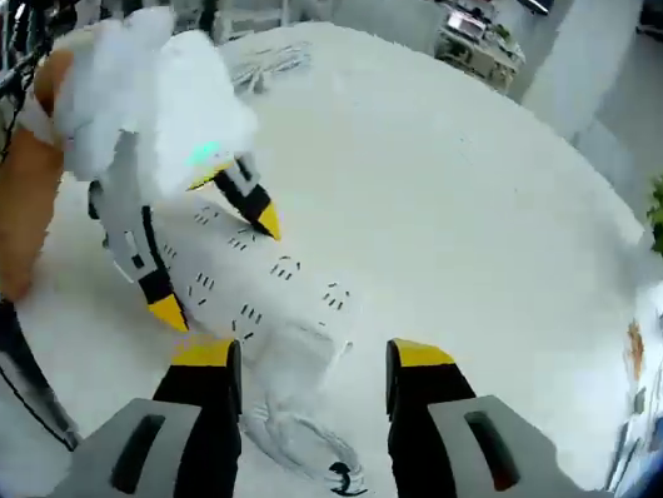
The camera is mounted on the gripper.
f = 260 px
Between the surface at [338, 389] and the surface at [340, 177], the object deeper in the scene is the surface at [340, 177].
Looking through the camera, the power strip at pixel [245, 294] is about 0.188 m away.
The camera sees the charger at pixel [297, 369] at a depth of 0.180 m.
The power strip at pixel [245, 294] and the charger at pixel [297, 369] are 0.068 m apart.
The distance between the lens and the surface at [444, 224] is 0.291 m.
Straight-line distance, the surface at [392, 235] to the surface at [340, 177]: 0.094 m.
